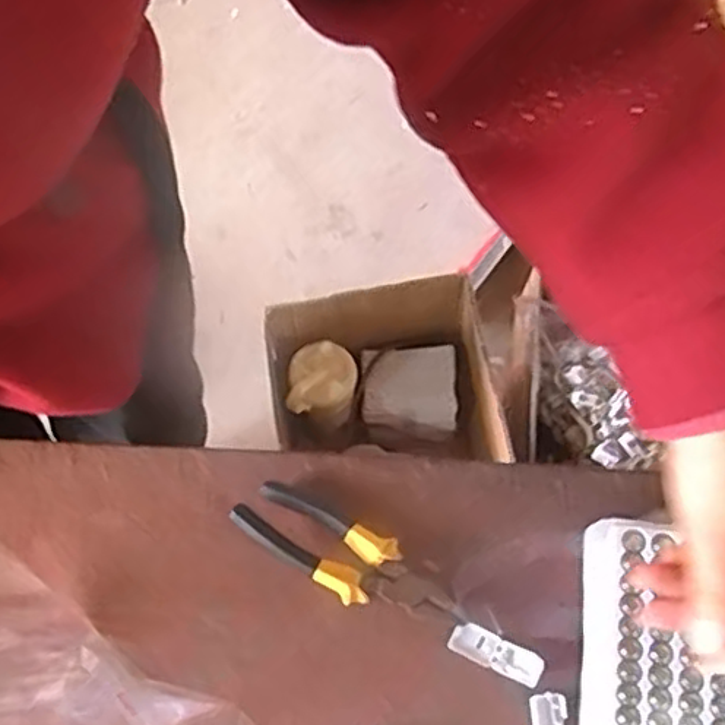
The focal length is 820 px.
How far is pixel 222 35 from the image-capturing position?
1.58 metres

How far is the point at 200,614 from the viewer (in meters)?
0.50

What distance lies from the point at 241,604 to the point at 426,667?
0.394 ft

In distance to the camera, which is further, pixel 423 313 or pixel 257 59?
pixel 257 59

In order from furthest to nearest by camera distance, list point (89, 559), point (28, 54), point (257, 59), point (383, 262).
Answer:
point (257, 59) → point (383, 262) → point (89, 559) → point (28, 54)

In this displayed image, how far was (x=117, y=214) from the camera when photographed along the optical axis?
0.47m

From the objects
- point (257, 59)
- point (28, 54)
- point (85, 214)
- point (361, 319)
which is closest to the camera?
point (28, 54)

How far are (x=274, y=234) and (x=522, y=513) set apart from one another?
1014 millimetres

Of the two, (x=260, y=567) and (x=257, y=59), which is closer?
(x=260, y=567)

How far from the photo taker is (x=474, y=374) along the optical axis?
1.06 m

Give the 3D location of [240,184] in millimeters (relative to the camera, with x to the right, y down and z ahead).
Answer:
(-219, -310, 1469)

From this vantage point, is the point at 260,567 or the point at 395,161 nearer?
the point at 260,567

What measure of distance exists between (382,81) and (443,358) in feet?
2.18

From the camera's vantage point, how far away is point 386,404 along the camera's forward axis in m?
1.15

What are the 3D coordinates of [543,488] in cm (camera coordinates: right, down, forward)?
(11.4, 8.2, 52.4)

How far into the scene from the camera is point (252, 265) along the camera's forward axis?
4.672 feet

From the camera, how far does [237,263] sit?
1425mm

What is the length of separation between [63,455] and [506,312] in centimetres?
94.2

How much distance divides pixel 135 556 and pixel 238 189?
1.05 metres

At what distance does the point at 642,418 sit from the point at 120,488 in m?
0.33

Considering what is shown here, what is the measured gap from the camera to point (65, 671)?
18.86 inches

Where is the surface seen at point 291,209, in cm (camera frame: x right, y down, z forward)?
(-12.7, -26.4, 145.6)

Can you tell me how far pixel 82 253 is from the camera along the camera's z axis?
0.46 m
